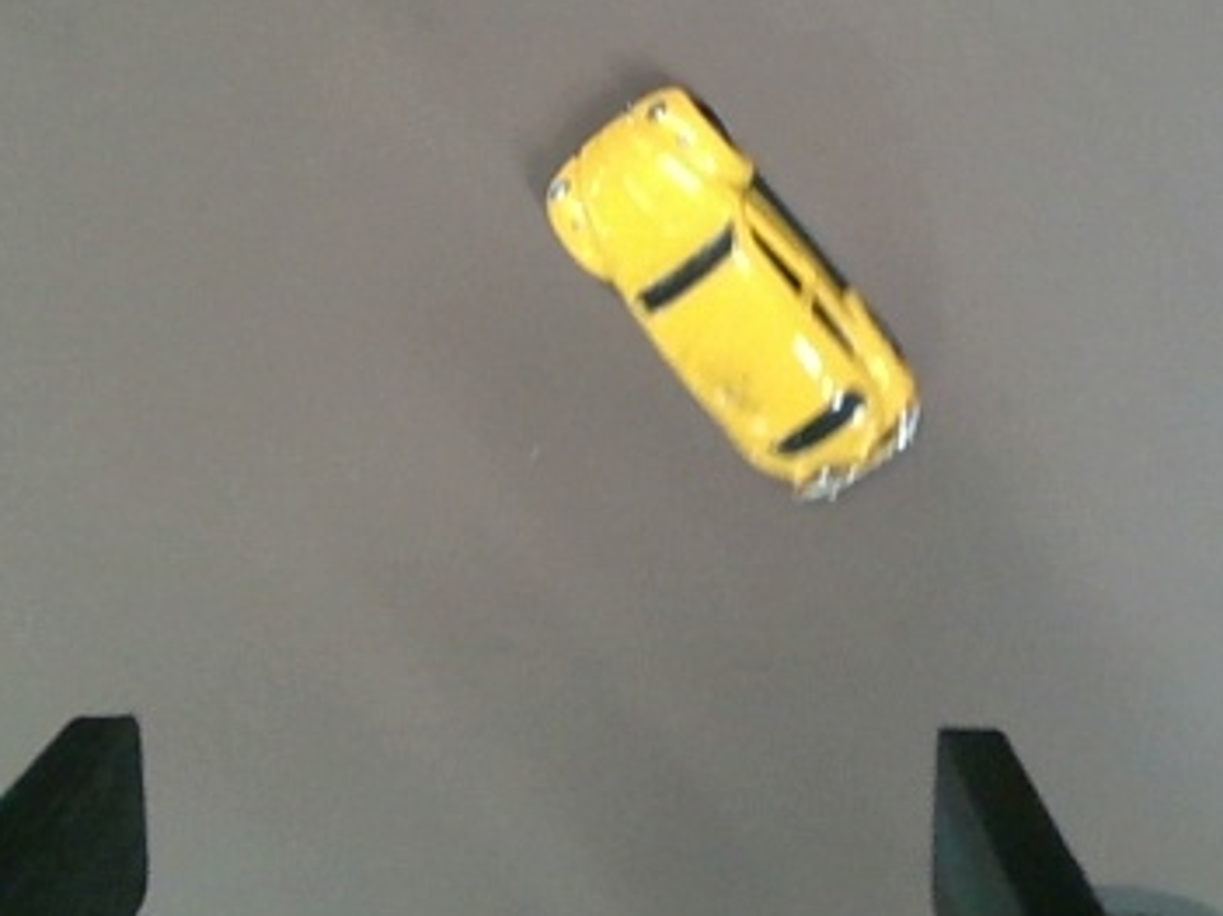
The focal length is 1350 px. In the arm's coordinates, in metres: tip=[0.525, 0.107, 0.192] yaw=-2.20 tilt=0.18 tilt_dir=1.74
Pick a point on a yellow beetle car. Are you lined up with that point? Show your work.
Yellow beetle car: at (656, 203)
Where the gripper would land: (668, 355)
Gap right in the picture ≈ -0.003 m
Gap up in the picture ≈ 0.035 m
Picture right, in the arm's axes = (cos(yaw), sin(yaw)) = (cos(-2.20), sin(-2.20)) = (-0.589, -0.808)
Picture up, in the arm's axes = (-sin(yaw), cos(yaw)) = (0.808, -0.589)
Move = gap right · picture right + gap up · picture up = -0.003 · (-0.589, -0.808) + 0.035 · (0.808, -0.589) = (0.030, -0.018) m
New position = tip + move = (0.525, 0.107) + (0.030, -0.018) = (0.555, 0.089) m
Distance to move = √(0.030² + (-0.018)²) = 0.035 m
Lined up (within 0.02 m)? 0.035 ≥ 0.02, so no
